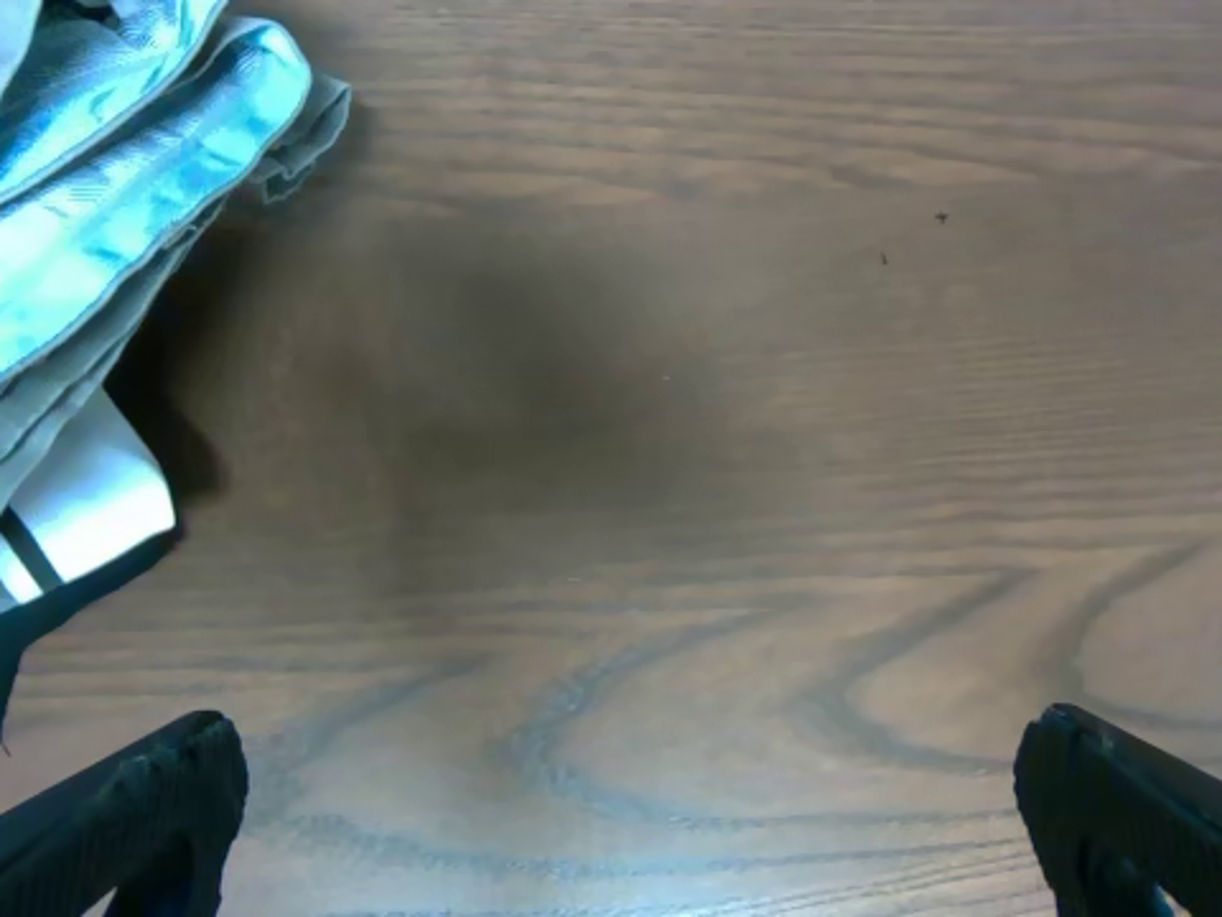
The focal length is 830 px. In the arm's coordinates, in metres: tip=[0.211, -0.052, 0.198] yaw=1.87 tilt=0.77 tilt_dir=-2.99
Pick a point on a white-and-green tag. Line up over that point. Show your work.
White-and-green tag: at (67, 518)
Where the gripper would land: (547, 731)
Error right in the image ~ -0.142 m
Error up in the image ~ 0.058 m
Image right, in the arm's axes = (cos(yaw), sin(yaw)) = (cos(1.87), sin(1.87)) = (-0.295, 0.956)
Image up, in the arm's axes = (-sin(yaw), cos(yaw)) = (-0.956, -0.295)
Move = error right * image right + error up * image up = -0.142 * (-0.295, 0.956) + 0.058 * (-0.956, -0.295) = (-0.014, -0.153) m
Goal = tip + move = (0.211, -0.052) + (-0.014, -0.153) = (0.197, -0.205) m
Length of the move = sqrt((-0.014)**2 + (-0.153)**2) = 0.154 m
Lined up before the move (within 0.02 m)? 0.154 >= 0.02, so no
